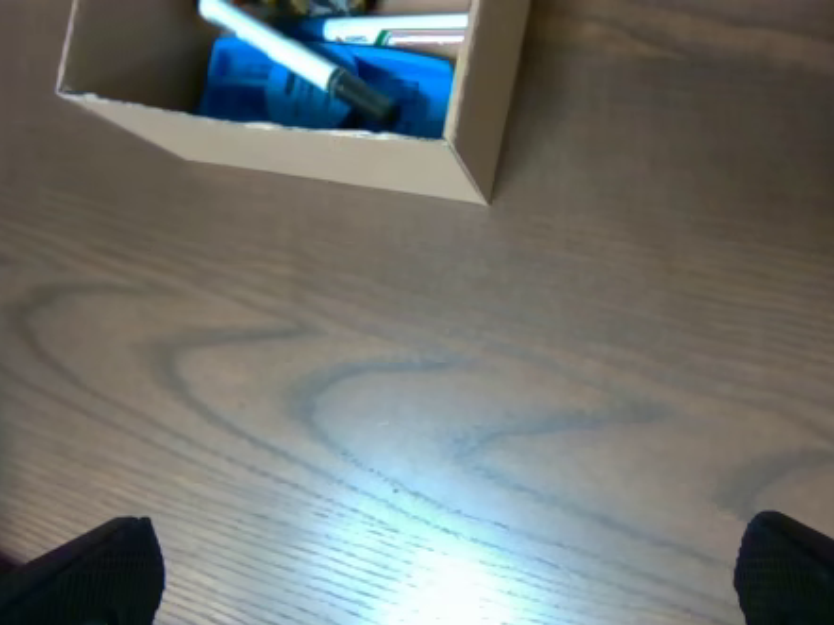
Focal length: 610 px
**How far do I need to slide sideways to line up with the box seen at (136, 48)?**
Left: 6.4 inches.

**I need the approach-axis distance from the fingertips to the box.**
About 10.9 inches.

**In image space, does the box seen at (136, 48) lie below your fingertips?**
No.

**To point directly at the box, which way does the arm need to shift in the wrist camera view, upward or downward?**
Up.

